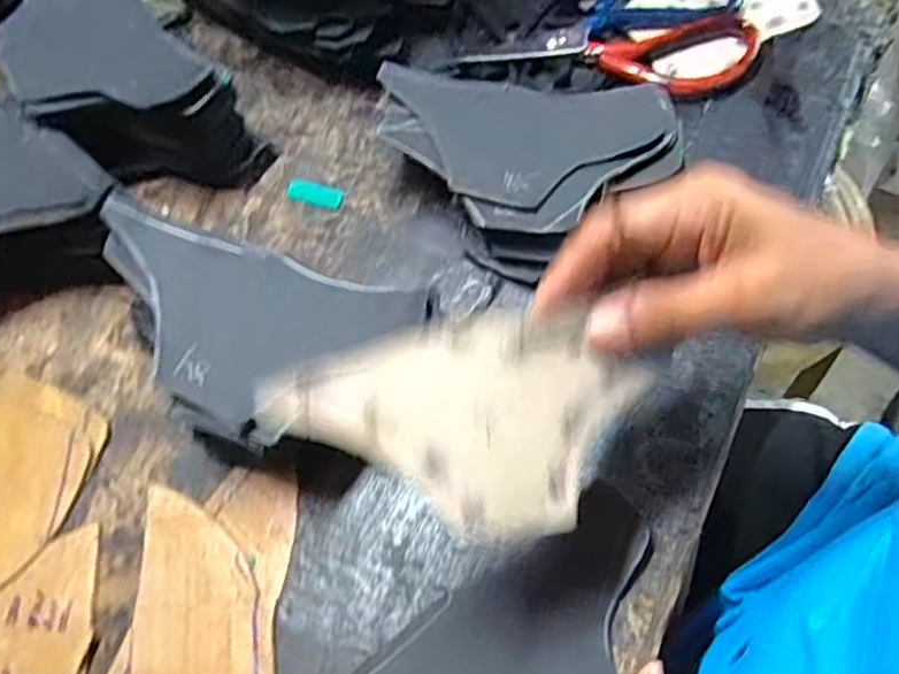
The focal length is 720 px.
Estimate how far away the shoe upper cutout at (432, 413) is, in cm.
25.6
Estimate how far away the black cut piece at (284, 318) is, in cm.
30.9
